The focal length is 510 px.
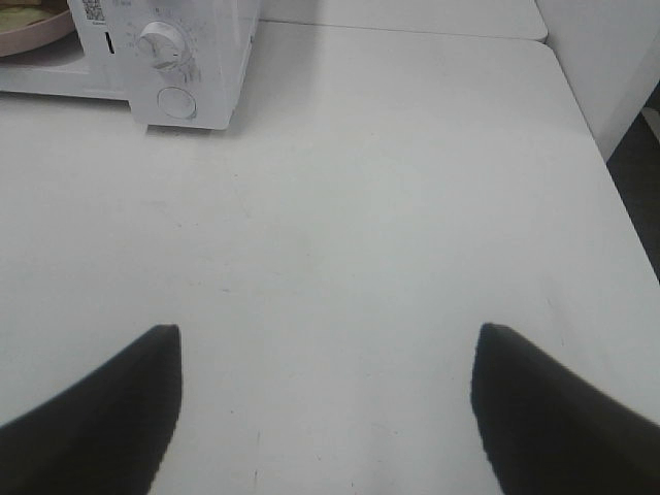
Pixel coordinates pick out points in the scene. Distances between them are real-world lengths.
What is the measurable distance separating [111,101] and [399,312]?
38.6 cm

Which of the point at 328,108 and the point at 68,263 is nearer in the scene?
the point at 68,263

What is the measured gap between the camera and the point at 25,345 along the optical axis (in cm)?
37.9

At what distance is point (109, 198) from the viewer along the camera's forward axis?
475mm

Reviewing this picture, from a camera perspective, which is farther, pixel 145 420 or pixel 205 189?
pixel 205 189

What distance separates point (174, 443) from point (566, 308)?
31.6 centimetres

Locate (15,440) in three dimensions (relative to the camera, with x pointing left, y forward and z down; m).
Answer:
(0.043, 0.071, 0.029)

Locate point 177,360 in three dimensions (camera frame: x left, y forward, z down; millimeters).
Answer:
(35, 118, 30)

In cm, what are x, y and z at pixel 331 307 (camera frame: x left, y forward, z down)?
(-0.2, 41.3, 6.4)

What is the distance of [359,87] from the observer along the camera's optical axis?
60.5 cm

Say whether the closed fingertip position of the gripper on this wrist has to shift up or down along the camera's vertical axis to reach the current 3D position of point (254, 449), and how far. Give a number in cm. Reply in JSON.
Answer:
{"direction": "down", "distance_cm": 11.5}

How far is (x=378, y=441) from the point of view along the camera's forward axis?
349 mm

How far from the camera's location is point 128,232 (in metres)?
0.450

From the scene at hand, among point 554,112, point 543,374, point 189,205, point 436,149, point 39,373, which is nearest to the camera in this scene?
point 543,374

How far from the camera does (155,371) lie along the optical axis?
10.1 centimetres

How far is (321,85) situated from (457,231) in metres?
0.250

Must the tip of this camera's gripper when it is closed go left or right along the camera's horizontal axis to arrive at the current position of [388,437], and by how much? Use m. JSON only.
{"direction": "right", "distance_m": 0.039}

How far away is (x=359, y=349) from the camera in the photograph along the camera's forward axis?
39.1cm

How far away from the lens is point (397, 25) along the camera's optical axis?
700 millimetres

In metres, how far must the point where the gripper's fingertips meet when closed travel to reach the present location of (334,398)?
0.261

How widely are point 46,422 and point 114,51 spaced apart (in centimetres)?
44.4

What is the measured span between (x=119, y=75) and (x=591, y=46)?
0.516 meters

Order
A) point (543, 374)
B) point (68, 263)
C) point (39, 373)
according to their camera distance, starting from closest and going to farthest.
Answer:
point (543, 374)
point (39, 373)
point (68, 263)

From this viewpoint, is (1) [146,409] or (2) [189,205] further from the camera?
(2) [189,205]

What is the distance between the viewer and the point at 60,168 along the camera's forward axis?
0.495 m

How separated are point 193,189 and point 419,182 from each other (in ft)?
0.718

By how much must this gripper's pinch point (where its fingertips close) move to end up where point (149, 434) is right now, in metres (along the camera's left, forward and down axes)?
(0.035, -0.021, 0.008)
